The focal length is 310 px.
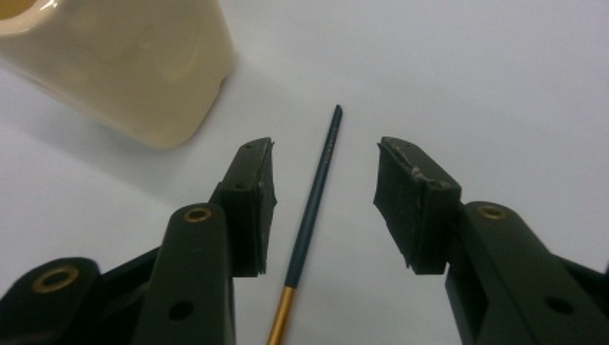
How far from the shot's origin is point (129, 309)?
0.061 meters

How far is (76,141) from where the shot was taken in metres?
0.197

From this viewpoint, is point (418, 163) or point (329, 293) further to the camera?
point (329, 293)

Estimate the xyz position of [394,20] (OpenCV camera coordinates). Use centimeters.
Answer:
(6.0, -10.1, 20.8)

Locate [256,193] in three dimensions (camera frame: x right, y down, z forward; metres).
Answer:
(-0.012, 0.005, 0.079)

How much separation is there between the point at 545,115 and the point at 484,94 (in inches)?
1.46

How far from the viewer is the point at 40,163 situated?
19.5cm

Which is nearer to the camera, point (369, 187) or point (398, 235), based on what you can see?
point (398, 235)

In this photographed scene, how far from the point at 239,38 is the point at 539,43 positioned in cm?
19.6

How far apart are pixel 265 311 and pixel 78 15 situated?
15.2cm

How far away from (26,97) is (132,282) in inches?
8.46

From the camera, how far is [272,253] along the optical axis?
17.7 centimetres

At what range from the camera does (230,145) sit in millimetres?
192

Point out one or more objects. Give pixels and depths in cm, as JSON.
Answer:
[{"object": "cup", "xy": [115, 62], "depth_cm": 11.1}, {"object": "stick", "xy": [313, 189], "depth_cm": 18.2}]

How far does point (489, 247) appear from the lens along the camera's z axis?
6.1 cm

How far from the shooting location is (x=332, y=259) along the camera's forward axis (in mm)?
175

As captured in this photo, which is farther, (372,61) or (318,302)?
(372,61)

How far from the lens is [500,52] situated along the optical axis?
0.200m
